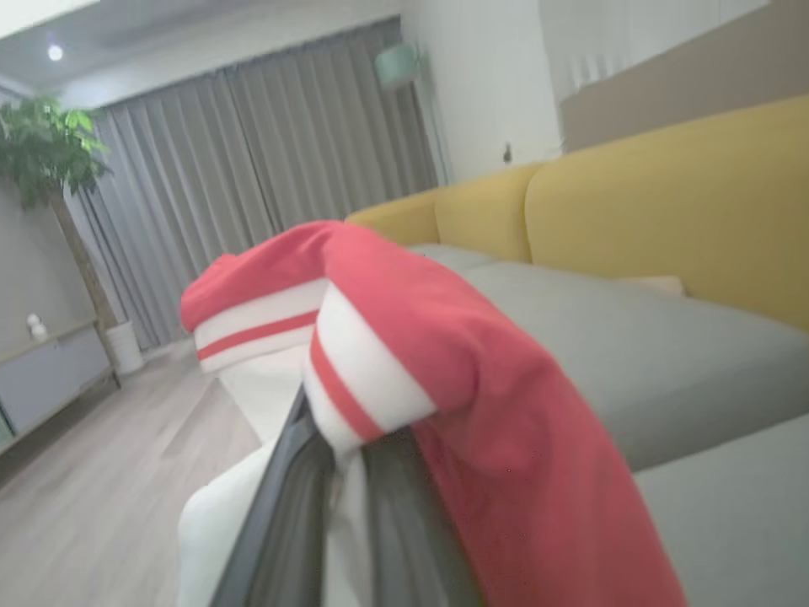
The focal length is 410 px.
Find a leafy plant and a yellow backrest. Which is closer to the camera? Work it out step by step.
Leafy plant: pixel (41, 150), depth ≈ 260.0 cm
Yellow backrest: pixel (726, 201), depth ≈ 74.6 cm
Comparison: 74.6 < 260.0
Closer: yellow backrest
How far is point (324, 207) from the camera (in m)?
3.648
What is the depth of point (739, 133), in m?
0.723
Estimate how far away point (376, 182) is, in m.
3.622
